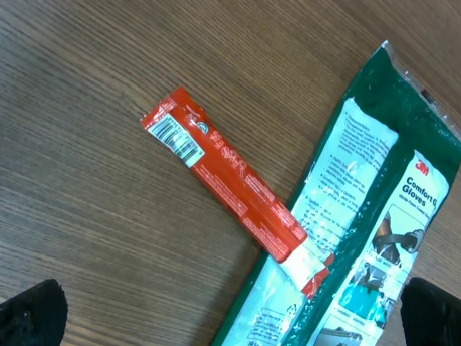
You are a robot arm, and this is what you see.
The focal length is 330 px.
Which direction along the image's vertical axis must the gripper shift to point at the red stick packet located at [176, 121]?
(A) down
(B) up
(B) up
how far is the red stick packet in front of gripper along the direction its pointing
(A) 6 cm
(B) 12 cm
(B) 12 cm
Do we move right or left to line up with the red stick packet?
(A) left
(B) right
(A) left
